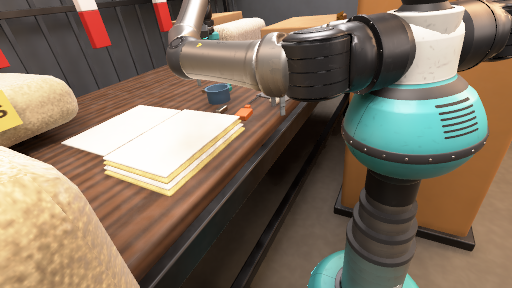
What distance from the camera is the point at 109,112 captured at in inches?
45.44

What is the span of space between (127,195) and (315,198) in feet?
4.269

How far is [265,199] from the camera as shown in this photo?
1.727 metres

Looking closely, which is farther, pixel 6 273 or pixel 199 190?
pixel 199 190

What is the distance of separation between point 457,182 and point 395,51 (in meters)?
1.108

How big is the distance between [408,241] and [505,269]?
1.083m

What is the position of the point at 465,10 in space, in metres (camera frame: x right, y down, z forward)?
(0.319, -0.203, 0.383)

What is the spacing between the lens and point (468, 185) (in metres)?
1.125

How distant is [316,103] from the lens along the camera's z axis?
4.141 feet

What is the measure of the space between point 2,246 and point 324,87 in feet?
1.189

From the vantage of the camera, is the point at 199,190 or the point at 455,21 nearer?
the point at 455,21

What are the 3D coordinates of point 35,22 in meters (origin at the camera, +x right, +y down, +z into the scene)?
(-1.773, -0.977, 2.024)

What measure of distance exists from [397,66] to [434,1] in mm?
101

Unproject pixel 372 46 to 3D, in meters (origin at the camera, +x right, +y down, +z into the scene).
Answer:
(0.162, -0.135, 0.349)

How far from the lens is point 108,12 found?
250.3 centimetres

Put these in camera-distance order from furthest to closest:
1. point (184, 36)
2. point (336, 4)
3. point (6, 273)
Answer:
point (336, 4) > point (184, 36) > point (6, 273)

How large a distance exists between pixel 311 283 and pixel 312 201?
2.787 feet

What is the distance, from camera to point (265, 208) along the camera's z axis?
1.655 metres

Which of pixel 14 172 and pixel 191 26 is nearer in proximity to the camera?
pixel 14 172

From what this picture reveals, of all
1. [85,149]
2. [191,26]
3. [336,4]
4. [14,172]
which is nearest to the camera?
[14,172]

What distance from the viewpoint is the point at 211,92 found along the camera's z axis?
1.065 m

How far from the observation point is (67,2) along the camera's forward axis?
2191 millimetres

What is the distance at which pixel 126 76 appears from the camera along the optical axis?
2.776m
